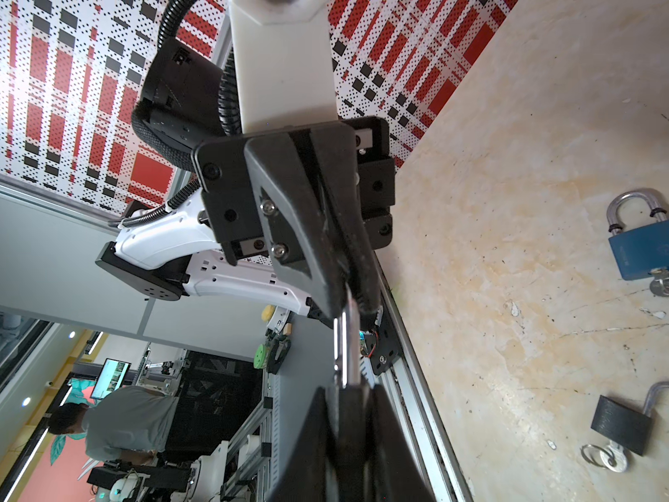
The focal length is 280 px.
[request] I want the depth gap: how far behind the spot at pixel (319, 395) is the spot at pixel (236, 240)?
A. 7 centimetres
B. 11 centimetres
[reply] A
